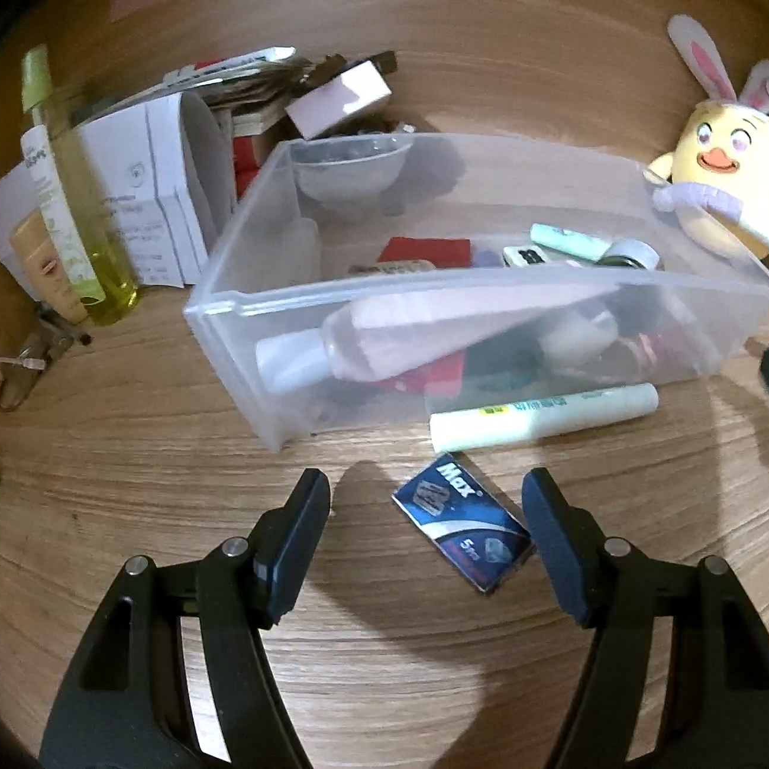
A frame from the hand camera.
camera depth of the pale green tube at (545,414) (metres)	0.138
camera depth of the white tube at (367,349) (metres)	0.103
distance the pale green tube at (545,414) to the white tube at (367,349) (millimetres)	76
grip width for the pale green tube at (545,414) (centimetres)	1.5
